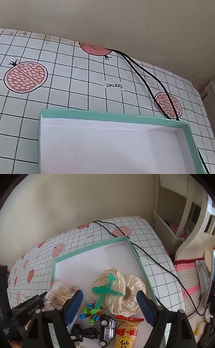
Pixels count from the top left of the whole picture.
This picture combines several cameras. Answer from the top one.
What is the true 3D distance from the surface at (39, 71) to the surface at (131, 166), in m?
roughly 0.199 metres
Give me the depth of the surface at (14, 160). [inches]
roughly 7.2 inches
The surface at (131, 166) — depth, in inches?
roughly 9.1 inches
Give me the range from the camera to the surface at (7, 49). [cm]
roughly 29.7 centimetres
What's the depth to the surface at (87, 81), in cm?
roughly 31.0 centimetres
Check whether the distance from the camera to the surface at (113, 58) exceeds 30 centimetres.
yep
